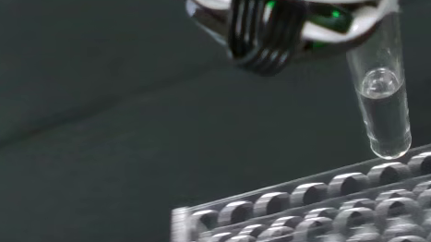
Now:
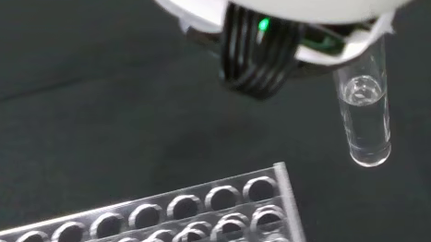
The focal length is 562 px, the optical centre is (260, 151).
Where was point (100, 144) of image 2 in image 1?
[331, 102]
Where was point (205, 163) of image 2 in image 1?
out of view
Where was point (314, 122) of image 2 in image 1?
out of view
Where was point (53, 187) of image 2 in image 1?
[292, 146]
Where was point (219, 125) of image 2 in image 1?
out of view
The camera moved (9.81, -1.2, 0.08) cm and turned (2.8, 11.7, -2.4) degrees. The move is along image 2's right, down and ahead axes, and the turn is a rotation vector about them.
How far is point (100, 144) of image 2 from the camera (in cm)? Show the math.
Same point in image 1: (331, 102)
Lens distortion: small
Corrected for the turn = (331, 102) rotated by (-2.8, -11.7, 2.4) degrees = (217, 130)
Shift in x = 217 − 100 = 117 px
Pixels from centre = 217 − 260 = -43 px
Depth = (focal length × move right − pixels from centre × move ahead) ÷ shift = (562 × 9.81 − (-43) × 0.08) ÷ 117 = (5513.22 − (-3.44)) ÷ 117 = 5516.66 ÷ 117 = 47.2 cm
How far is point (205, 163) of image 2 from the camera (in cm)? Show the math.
Same point in image 1: out of view, so can't triangulate
Depth by eye ≈ 44.6 cm
